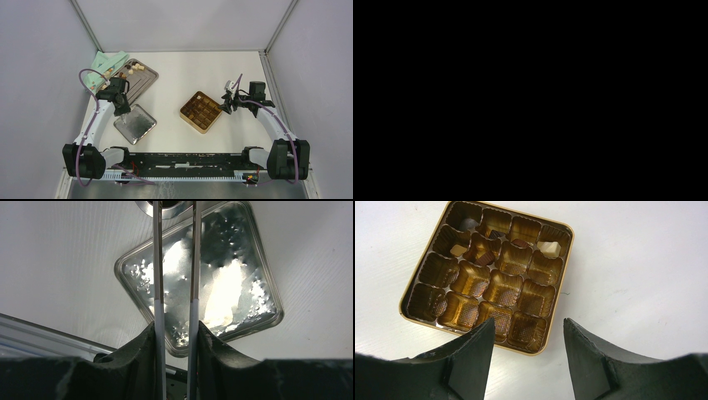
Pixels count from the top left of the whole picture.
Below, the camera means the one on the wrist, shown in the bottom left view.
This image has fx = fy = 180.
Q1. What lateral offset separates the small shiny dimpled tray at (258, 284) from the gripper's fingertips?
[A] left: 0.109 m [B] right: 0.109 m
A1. [B]

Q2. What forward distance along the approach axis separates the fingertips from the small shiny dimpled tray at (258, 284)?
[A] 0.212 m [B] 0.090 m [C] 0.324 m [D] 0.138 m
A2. [B]

